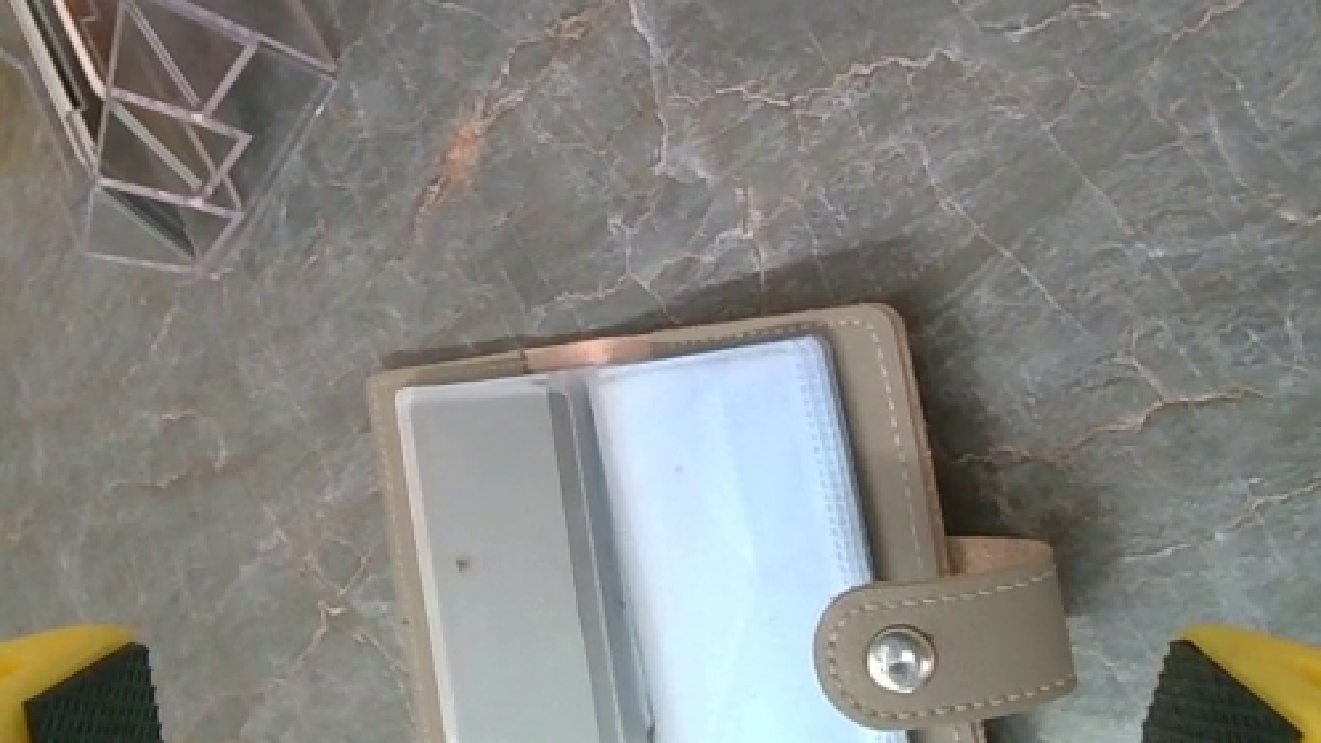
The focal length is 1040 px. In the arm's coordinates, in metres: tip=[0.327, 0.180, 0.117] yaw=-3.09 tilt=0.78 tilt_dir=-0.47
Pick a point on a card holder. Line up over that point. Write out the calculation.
Card holder: at (969, 608)
Where the gripper would land: (1053, 454)
Gap right in the image ≈ -0.002 m
Gap up in the image ≈ -0.018 m
Image right, in the arm's axes = (cos(yaw), sin(yaw)) = (cos(-3.09), sin(-3.09)) = (-0.999, -0.052)
Image up, in the arm's axes = (-sin(yaw), cos(yaw)) = (0.052, -0.999)
Move = gap right × image right + gap up × image up = -0.002 × (-0.999, -0.052) + (-0.018) × (0.052, -0.999) = (0.001, 0.018) m
Goal = tip + move = (0.327, 0.180) + (0.001, 0.018) = (0.328, 0.198) m
Length of the move = √(0.001² + 0.018²) = 0.018 m
Lined up before the move (within 0.02 m)? 0.018 < 0.02, so yes
